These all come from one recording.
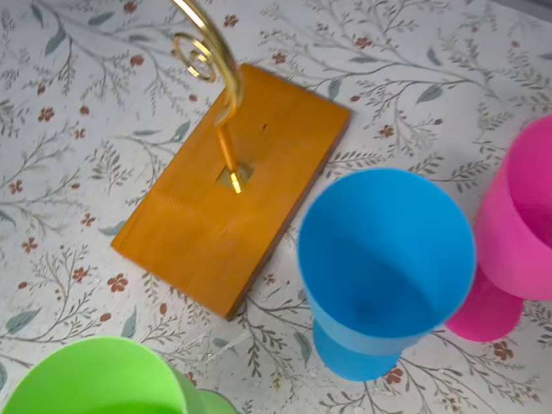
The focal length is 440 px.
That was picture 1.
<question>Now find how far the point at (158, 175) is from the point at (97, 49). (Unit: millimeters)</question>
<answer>172 mm</answer>
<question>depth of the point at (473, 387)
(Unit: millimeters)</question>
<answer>Roughly 321 mm from the viewpoint.</answer>
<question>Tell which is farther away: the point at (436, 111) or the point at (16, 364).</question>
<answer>Farther: the point at (436, 111)</answer>
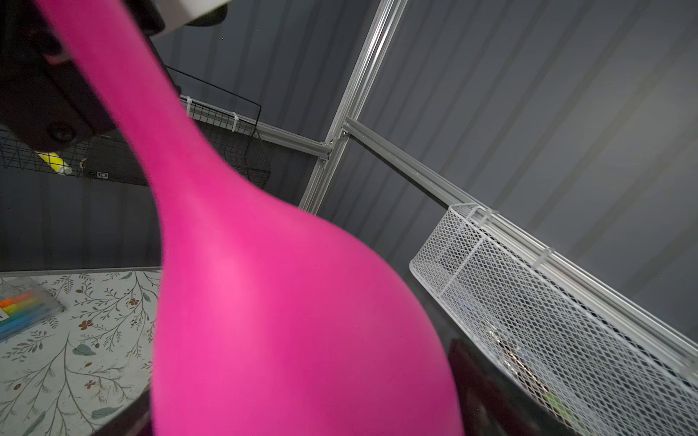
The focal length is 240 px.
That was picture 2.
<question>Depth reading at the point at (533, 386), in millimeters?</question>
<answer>259 mm, roughly.</answer>
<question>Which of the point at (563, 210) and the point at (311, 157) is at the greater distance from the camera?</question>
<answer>Farther: the point at (311, 157)</answer>
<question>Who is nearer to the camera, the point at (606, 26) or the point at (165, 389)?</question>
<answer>That would be the point at (165, 389).</answer>
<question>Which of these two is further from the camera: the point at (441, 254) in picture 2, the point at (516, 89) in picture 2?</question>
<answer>I think the point at (516, 89) in picture 2.</answer>
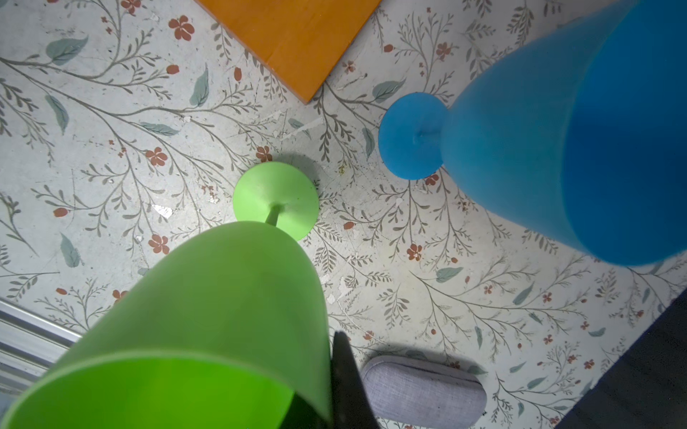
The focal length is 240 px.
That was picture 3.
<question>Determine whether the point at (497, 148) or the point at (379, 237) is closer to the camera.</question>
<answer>The point at (497, 148), I think.</answer>
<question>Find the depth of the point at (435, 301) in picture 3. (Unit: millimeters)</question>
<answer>Depth: 278 mm.</answer>
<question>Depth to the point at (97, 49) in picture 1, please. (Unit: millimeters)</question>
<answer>Approximately 519 mm.</answer>
